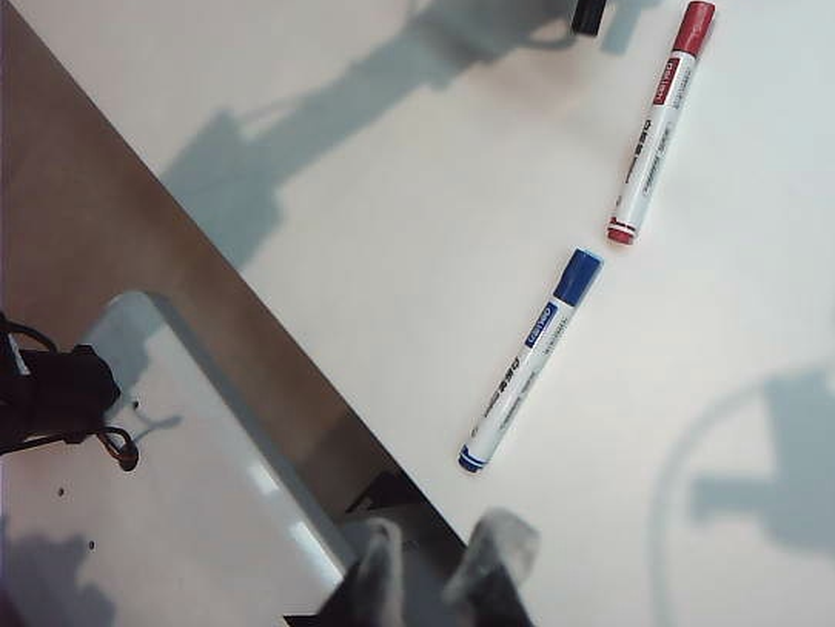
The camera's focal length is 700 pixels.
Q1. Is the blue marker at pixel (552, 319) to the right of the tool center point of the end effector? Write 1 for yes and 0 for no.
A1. 1

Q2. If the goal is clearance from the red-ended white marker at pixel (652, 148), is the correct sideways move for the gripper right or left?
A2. Left.

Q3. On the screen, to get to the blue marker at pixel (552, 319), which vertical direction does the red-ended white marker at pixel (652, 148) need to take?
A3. Down.

